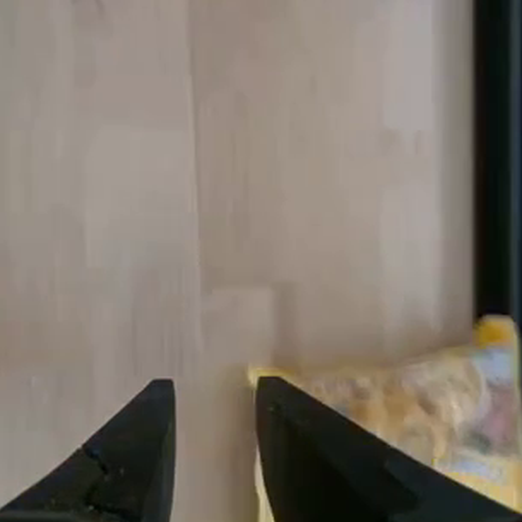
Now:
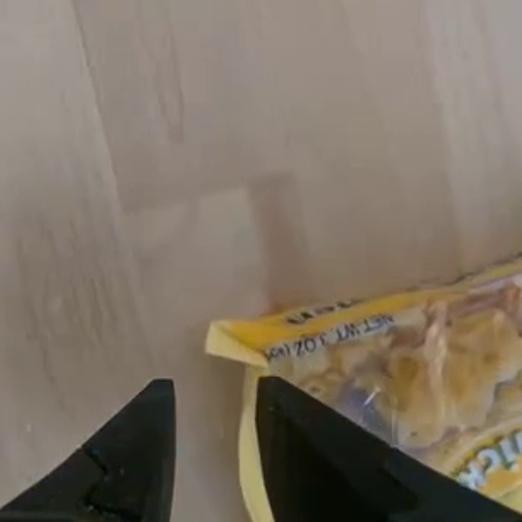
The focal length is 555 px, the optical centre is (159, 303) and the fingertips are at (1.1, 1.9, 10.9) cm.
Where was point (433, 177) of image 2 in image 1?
[373, 305]
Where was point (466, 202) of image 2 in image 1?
[389, 322]
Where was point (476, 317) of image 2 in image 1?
[397, 387]
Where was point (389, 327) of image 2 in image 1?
[352, 386]
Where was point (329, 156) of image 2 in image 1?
[319, 279]
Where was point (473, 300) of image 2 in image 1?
[397, 376]
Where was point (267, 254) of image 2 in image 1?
[277, 334]
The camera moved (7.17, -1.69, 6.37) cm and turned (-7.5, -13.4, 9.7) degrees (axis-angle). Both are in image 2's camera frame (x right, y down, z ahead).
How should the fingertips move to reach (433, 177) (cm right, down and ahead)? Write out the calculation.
In image 1: (373, 305)
Lens distortion: small
Corrected for the turn = (373, 305) rotated by (7.5, 13.4, -9.7) degrees = (534, 174)
Disparity in x = 534 − 433 = 101 px
Pixels from centre = 534 − 159 = 375 px
Depth = (focal length × move right − pixels from centre × move ahead) ÷ disparity = (555 × 7.17 − 375 × 6.37) ÷ 101 = (3979.35 − 2388.75) ÷ 101 = 1590.6 ÷ 101 = 15.7 cm
Right of the camera = (x − centre x) × depth ÷ focal length = (433 − 159) × 15.7 ÷ 555 = 7.8 cm
Down from the camera = (y − centre y) × depth ÷ focal length = (177 − 303) × 15.7 ÷ 555 = -3.6 cm
Offset = (right, down, depth) − fingertips = (7.8, -3.6, 15.7) − (1.1, 1.9, 10.9) = (6.7, -5.5, 4.8) cm
Between the fingers? no
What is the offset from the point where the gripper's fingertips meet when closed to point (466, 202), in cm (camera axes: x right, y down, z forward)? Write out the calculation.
In image 1: (389, 322)
Lens distortion: small
Corrected for the turn = (389, 322) rotated by (7.5, 13.4, -9.7) degrees = (557, 189)
Disparity in x = 557 − 466 = 91 px
Pixels from centre = 557 − 159 = 398 px
Depth = (focal length × move right − pixels from centre × move ahead) ÷ disparity = (555 × 7.17 − 398 × 6.37) ÷ 91 = (3979.35 − 2535.26) ÷ 91 = 1444.09 ÷ 91 = 15.9 cm
Right of the camera = (x − centre x) × depth ÷ focal length = (466 − 159) × 15.9 ÷ 555 = 8.8 cm
Down from the camera = (y − centre y) × depth ÷ focal length = (202 − 303) × 15.9 ÷ 555 = -2.9 cm
Offset = (right, down, depth) − fingertips = (8.8, -2.9, 15.9) − (1.1, 1.9, 10.9) = (7.7, -4.8, 5.0) cm
Between the fingers? no
